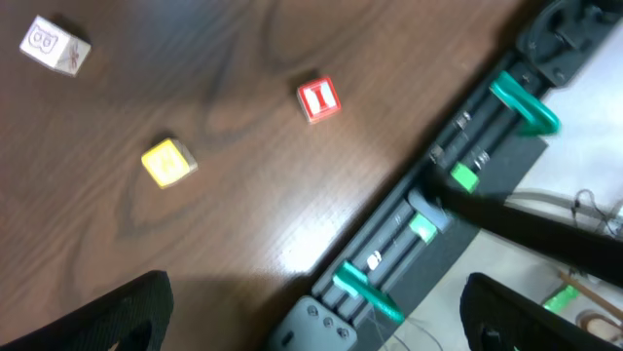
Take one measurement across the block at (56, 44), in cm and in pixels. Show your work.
Physical size ≈ 3.2 cm
Edge pixels: (44, 66), (64, 31)
Apparent size = sqrt((64 - 44)^2 + (66 - 31)^2) = 40 px
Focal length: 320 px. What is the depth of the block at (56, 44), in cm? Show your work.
Depth = focal length * physical size / apparent size = 320 * 3.2 / 40 = 25.6 cm
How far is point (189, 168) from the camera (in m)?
0.275
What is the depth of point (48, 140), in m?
0.288
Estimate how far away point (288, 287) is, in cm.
32.1
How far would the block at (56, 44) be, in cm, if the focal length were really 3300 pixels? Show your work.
Depth = focal length * physical size / apparent size = 3300 * 3.2 / 40 = 264.0 cm
